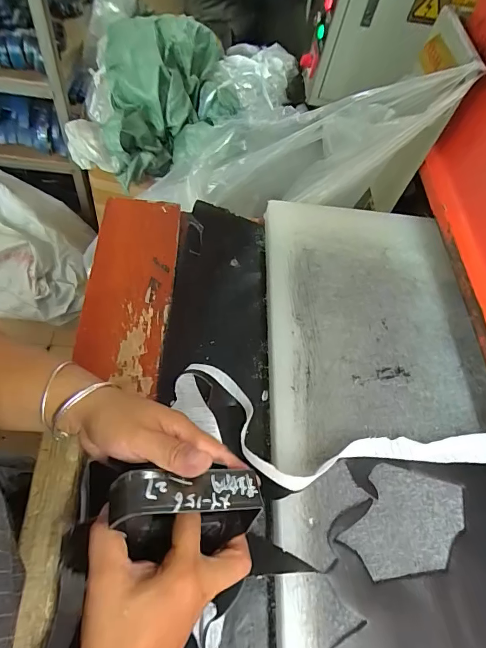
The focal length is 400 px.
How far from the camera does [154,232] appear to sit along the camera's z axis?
56.8cm

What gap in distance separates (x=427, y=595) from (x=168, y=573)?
0.881 ft

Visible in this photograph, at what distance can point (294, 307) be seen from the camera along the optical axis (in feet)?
1.726

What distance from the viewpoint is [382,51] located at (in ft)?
3.073

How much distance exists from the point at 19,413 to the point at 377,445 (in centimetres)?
35.9

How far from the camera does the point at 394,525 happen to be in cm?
41.3

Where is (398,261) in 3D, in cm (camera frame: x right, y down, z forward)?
(23.3, -9.3, 59.0)

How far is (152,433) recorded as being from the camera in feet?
0.980

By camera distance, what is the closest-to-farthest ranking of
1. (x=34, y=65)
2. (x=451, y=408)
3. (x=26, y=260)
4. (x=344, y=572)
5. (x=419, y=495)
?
(x=344, y=572)
(x=419, y=495)
(x=451, y=408)
(x=34, y=65)
(x=26, y=260)

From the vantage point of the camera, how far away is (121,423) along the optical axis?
29.8cm

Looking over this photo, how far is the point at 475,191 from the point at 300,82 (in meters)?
0.930

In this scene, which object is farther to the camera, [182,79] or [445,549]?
[182,79]

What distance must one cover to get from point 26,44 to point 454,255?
114.2 cm

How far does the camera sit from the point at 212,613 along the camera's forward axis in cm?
37.2

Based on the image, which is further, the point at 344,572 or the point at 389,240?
the point at 389,240

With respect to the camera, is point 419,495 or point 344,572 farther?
point 419,495

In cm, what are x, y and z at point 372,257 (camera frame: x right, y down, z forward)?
(19.2, -9.9, 58.5)

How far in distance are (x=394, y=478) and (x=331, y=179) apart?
437mm

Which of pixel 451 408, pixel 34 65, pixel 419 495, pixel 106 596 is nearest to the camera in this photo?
pixel 106 596

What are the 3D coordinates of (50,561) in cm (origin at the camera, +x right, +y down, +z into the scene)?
(-16.5, 20.3, 34.0)

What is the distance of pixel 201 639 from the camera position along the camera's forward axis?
36.5 cm

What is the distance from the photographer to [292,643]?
0.353 meters

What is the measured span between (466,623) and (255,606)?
7.80 inches
